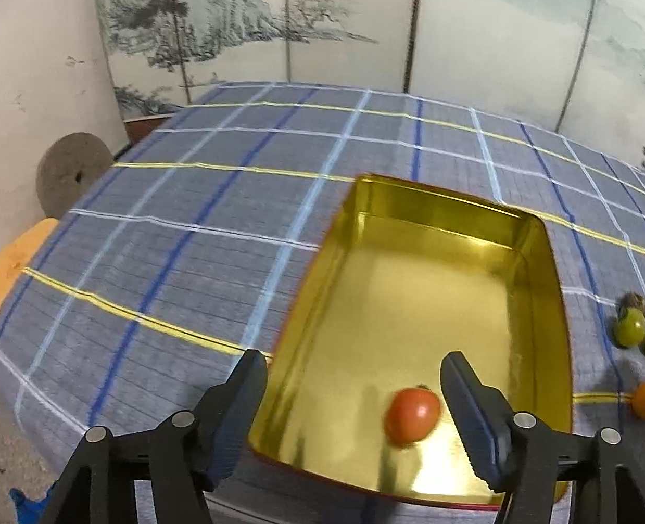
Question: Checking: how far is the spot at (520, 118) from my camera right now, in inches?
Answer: About 30.2 inches

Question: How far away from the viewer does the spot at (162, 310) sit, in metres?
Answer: About 0.241 metres

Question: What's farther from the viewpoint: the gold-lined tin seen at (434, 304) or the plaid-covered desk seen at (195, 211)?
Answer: The plaid-covered desk

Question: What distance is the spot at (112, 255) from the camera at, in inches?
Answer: About 11.2 inches

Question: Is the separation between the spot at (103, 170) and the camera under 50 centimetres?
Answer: No

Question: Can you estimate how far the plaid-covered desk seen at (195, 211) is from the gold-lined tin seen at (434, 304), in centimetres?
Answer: About 25.7 centimetres

